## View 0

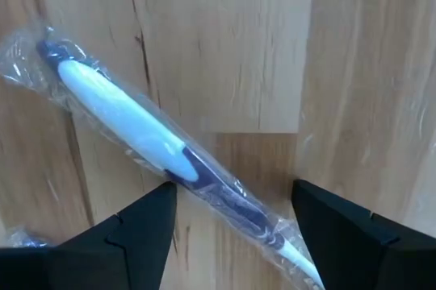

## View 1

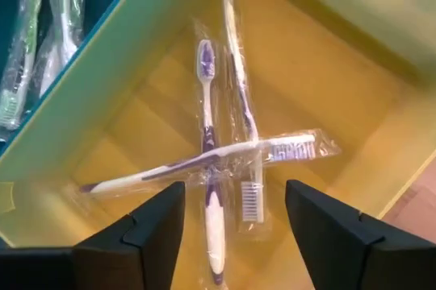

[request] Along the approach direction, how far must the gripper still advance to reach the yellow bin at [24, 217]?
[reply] Approx. 47 mm
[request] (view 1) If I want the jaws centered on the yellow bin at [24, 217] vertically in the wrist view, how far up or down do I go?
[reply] Down by 50 mm
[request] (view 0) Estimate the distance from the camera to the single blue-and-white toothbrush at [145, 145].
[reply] Approx. 89 mm
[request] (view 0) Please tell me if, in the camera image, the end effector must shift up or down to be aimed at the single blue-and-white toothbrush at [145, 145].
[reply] Up
